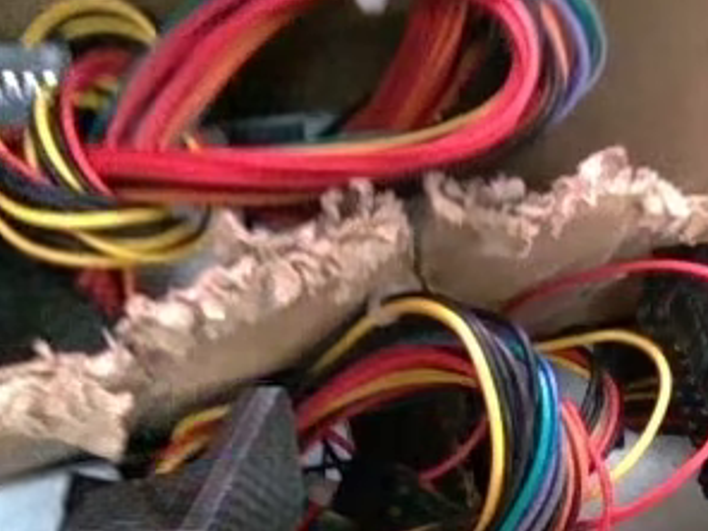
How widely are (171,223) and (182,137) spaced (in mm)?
18

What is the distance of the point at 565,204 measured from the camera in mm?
177

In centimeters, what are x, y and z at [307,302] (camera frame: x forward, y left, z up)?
(16.5, 0.6, -0.6)

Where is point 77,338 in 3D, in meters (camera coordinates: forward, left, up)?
(0.198, 0.048, -0.014)

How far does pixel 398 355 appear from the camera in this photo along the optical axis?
0.608ft

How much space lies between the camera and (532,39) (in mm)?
172

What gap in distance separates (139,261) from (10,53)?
5.2cm

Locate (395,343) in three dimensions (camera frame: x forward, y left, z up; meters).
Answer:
(0.185, -0.008, -0.014)

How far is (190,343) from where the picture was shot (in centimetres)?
15.9

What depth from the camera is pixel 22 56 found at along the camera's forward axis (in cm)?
22.5

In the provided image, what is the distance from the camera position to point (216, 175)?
0.189 metres

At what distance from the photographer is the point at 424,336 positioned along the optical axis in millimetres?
187

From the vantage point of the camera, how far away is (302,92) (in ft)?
0.847

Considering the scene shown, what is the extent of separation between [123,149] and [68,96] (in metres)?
0.013

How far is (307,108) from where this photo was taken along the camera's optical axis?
10.28 inches

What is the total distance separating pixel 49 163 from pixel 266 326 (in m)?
0.057
